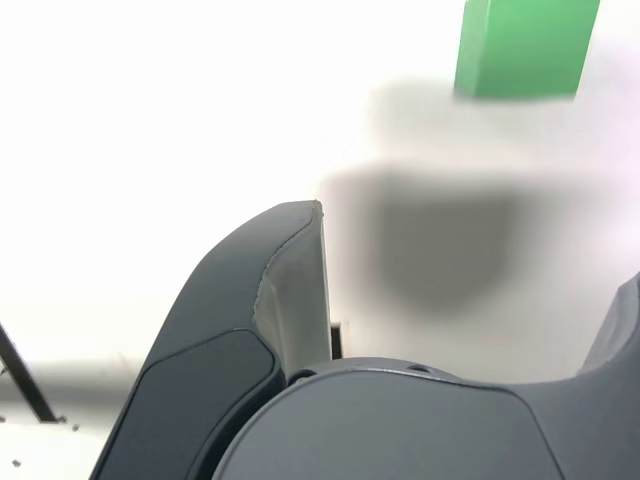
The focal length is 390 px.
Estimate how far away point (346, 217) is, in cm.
23.4
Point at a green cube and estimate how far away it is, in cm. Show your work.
Location: (525, 45)
Edges: (458, 50), (587, 50)
Size in the image = 587 - 458 = 129 px
True size ~ 5.1 cm
Depth = focal length * true size / size in the image = 390 * 5.1 / 129 = 15.4 cm
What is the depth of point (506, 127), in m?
0.20
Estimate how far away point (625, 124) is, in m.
0.20
